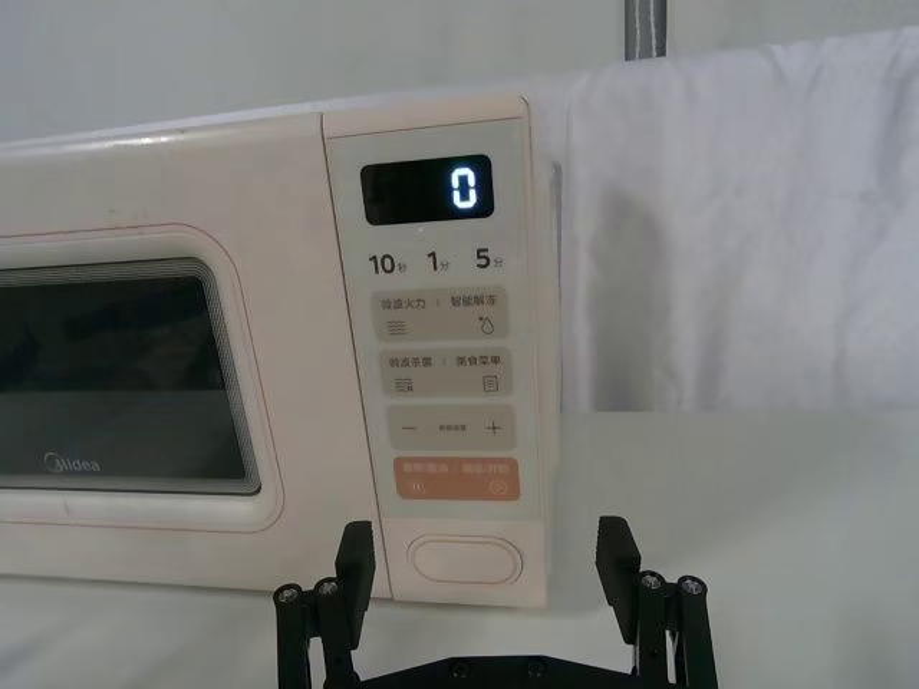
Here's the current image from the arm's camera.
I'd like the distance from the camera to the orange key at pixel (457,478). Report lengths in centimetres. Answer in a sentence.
The orange key at pixel (457,478) has a depth from the camera of 26.1 cm.

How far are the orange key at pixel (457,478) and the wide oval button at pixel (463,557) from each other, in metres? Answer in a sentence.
The distance separating the orange key at pixel (457,478) and the wide oval button at pixel (463,557) is roughly 0.045 m.

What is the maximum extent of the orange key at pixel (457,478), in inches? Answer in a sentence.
The physical length of the orange key at pixel (457,478) comes to roughly 2.3 in.

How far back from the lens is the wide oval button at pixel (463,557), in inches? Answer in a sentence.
Looking through the camera, the wide oval button at pixel (463,557) is about 10.9 in away.

